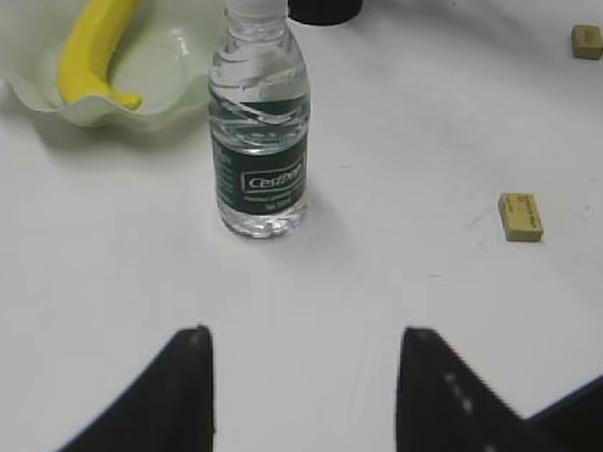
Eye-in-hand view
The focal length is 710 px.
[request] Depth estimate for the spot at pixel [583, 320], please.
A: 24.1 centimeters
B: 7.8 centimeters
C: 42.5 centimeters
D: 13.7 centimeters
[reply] C: 42.5 centimeters
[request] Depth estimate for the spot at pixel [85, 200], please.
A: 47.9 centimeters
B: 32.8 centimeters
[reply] A: 47.9 centimeters
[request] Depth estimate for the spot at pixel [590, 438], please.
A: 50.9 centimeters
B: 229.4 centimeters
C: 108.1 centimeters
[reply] C: 108.1 centimeters
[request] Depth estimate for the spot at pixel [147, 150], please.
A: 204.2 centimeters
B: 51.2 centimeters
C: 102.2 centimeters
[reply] B: 51.2 centimeters
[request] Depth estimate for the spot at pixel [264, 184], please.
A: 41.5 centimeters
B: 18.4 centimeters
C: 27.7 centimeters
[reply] A: 41.5 centimeters
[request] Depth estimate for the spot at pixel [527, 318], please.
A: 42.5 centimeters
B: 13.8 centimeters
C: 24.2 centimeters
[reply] A: 42.5 centimeters
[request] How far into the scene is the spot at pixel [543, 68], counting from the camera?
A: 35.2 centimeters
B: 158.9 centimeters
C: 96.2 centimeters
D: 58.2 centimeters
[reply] D: 58.2 centimeters
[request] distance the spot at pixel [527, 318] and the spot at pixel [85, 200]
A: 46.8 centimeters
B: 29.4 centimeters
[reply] B: 29.4 centimeters
